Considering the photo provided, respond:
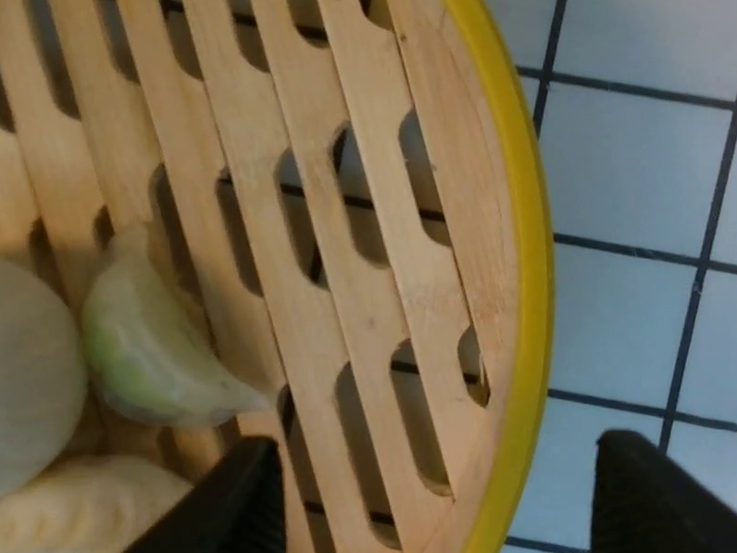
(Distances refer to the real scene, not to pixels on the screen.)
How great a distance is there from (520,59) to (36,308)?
0.13m

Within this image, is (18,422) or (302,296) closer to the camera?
(18,422)

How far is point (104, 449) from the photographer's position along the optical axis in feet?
0.62

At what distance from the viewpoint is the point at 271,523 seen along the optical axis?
0.11m

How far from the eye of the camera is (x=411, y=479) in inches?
7.42

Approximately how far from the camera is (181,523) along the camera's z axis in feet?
0.30

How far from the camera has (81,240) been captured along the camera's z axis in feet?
0.62

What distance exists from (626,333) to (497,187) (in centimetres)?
5.9

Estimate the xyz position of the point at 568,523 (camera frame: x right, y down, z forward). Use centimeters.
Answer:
(5.2, 6.4, 21.7)

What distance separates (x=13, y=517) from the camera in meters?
0.17

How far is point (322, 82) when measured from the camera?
186mm

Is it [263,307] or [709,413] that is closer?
[263,307]

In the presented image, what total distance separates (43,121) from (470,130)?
9.4 centimetres

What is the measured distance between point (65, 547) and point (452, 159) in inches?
4.40

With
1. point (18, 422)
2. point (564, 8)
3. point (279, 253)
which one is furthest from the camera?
point (564, 8)

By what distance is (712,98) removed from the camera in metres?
0.21

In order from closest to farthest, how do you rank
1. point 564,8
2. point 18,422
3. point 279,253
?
point 18,422 → point 279,253 → point 564,8

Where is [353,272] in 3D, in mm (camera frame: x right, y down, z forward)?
(-3, -1, 187)

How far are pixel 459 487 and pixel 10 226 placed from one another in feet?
0.38

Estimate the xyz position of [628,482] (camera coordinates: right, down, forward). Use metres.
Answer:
(0.031, 0.024, 0.098)

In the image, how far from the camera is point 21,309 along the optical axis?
164 millimetres

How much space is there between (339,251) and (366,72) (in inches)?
1.57
